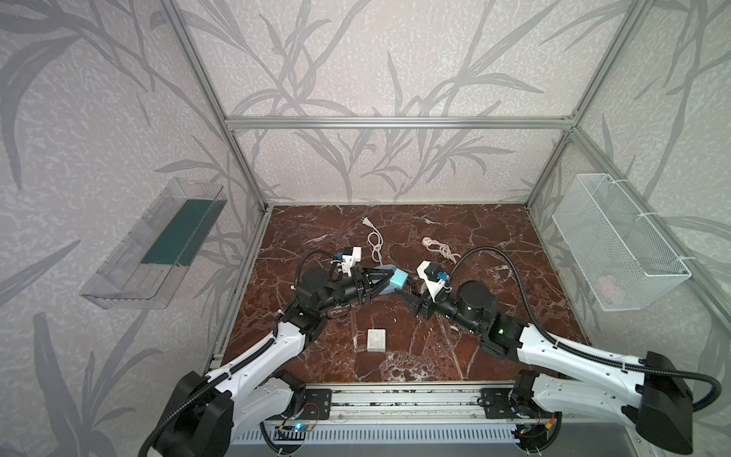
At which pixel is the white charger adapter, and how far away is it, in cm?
(376, 342), 83.5 cm
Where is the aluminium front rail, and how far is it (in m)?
(476, 401), 0.737 m
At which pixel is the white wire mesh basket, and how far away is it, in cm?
(630, 276), 63.2 cm
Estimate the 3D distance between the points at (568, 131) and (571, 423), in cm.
89.7
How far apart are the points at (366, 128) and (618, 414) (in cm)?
98.4
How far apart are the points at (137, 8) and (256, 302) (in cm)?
82.7
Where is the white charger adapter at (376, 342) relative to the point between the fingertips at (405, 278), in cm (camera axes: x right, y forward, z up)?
-7.7, 12.1, -21.3
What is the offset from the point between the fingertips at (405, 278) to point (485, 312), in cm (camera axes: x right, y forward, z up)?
14.3, -16.7, -3.8
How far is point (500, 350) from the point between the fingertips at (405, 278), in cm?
26.4
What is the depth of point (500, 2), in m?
0.738
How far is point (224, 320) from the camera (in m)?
0.952
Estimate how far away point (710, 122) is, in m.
0.592
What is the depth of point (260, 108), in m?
0.945
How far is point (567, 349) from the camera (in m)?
0.493
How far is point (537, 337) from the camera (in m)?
0.531
